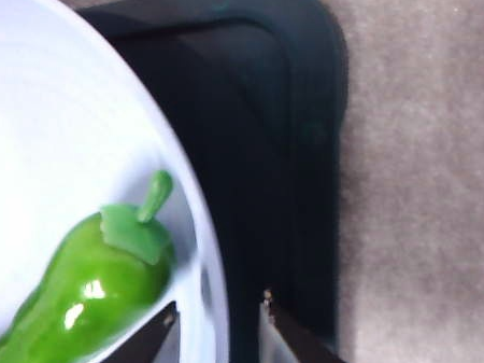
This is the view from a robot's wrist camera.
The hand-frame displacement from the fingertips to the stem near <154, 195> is 18 millimetres left, 31 millimetres up and 9 millimetres forward.
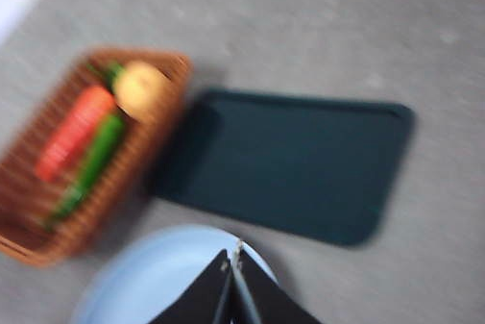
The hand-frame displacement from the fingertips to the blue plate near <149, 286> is 82 millimetres left, 186 millimetres down and 250 millimetres forward.
